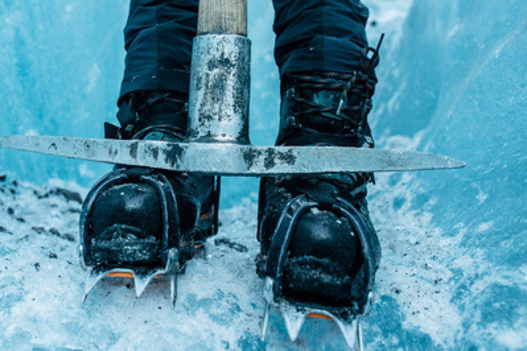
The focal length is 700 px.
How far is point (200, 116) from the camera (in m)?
0.722
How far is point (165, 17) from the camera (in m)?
0.884
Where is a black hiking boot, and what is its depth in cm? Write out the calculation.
Pixel: (320, 209)
Edges: (296, 335), (325, 74)
Size in pixels = sqrt((325 - 296)^2 + (335 - 74)^2) = 263 px
True size ≈ 25.2 cm
Depth = focal length * true size / size in pixels = 700 * 25.2 / 263 = 67.1 cm
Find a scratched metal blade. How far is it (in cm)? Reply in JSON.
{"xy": [230, 155], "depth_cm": 66.8}
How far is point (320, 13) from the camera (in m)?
0.816
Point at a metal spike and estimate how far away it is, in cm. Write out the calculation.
Pixel: (292, 319)
Edges: (285, 302), (296, 338)
Size in pixels = sqrt((296 - 285)^2 + (338 - 302)^2) = 38 px
True size ≈ 3.4 cm
Depth = focal length * true size / size in pixels = 700 * 3.4 / 38 = 62.6 cm
